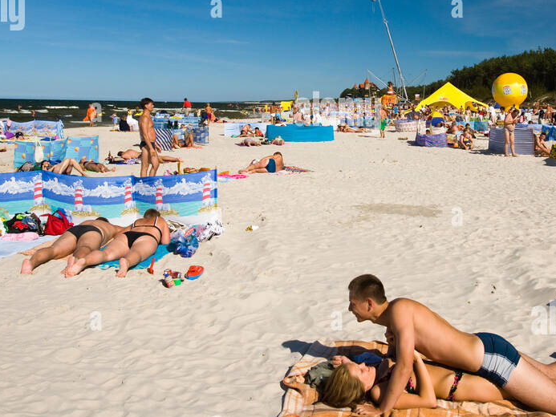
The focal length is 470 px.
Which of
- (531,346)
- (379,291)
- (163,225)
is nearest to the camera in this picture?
(379,291)

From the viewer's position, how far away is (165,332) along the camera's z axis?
14.9 ft

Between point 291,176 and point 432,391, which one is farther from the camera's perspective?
point 291,176

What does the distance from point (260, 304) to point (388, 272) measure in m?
1.60

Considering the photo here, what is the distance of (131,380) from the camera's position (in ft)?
12.4

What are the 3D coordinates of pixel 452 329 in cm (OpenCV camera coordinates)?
(111, 75, 298)

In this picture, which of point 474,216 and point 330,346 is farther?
point 474,216

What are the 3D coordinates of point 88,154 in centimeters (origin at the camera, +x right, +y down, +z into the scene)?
(-525, -161, 1408)

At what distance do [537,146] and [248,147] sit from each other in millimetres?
11658

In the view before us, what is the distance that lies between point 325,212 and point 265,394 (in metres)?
5.24

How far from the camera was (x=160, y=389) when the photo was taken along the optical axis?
3637 mm

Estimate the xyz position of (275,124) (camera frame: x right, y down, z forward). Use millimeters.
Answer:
(-45, -4213, 23392)

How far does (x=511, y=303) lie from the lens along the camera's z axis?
4536mm

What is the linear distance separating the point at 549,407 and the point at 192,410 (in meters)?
2.23

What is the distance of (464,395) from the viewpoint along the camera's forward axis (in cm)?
302

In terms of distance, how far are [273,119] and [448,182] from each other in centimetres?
1783

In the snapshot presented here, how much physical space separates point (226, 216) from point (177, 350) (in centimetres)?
419

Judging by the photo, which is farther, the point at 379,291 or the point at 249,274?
the point at 249,274

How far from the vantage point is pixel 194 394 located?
11.6 ft

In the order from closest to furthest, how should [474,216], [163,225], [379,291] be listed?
[379,291] < [163,225] < [474,216]

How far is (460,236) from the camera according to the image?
6670mm

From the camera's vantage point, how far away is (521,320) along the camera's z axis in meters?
4.19

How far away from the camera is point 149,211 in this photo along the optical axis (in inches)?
253
